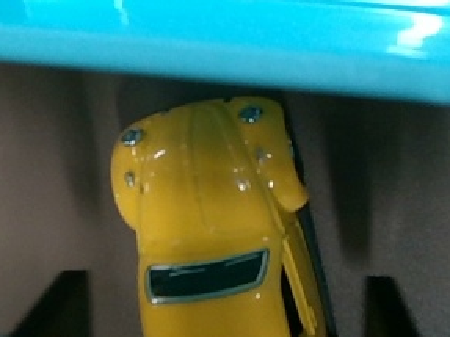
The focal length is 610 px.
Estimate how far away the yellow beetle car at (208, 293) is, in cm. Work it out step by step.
Physical span: about 4.8 cm
Edges: (140, 308), (318, 269)
Span in pixels = sqrt((318 - 140)^2 + (308 - 269)^2) = 182 px
Depth = focal length * physical span / span in pixels = 610 * 4.8 / 182 = 16.1 cm
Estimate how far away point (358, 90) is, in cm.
9.5
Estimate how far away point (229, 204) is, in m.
0.15
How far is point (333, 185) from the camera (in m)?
0.17
